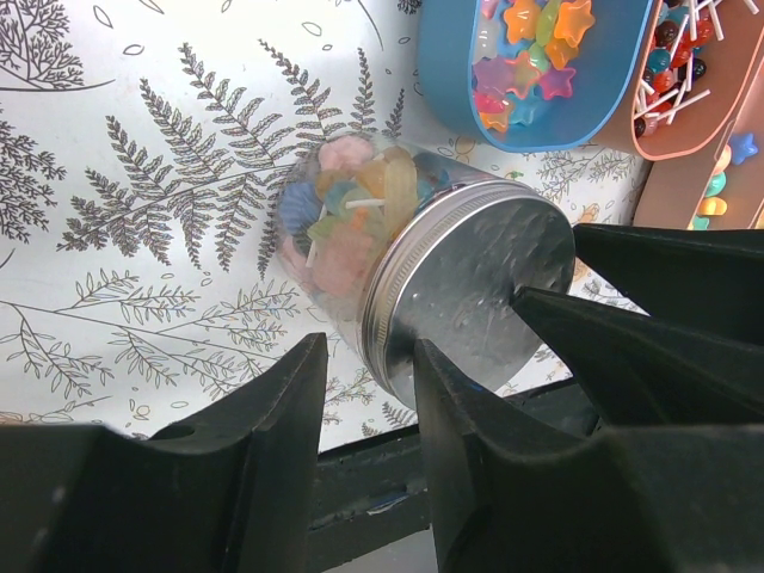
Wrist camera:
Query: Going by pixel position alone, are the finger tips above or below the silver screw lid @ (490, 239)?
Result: below
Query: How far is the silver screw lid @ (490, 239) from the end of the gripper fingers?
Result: 5.1 cm
